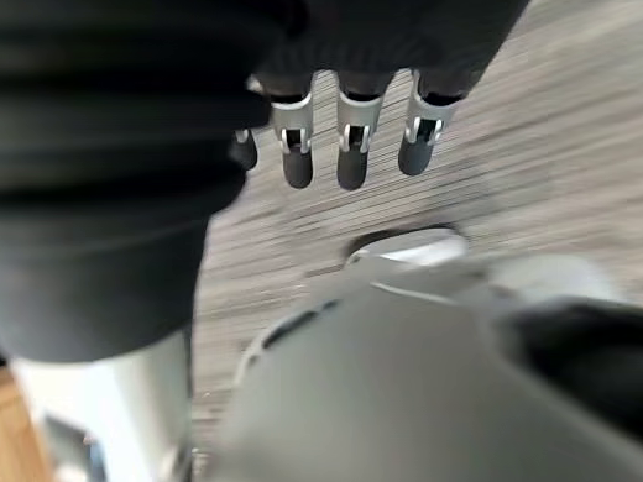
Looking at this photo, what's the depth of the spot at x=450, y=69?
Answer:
It's about 8.6 cm away.
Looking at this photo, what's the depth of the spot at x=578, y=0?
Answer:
It's about 48.0 cm away.
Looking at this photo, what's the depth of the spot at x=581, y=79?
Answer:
It's about 50.0 cm away.
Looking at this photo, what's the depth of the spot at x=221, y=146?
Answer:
It's about 6.6 cm away.
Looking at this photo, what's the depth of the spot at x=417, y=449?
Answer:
It's about 10.1 cm away.
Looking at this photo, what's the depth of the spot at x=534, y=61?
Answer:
It's about 51.1 cm away.
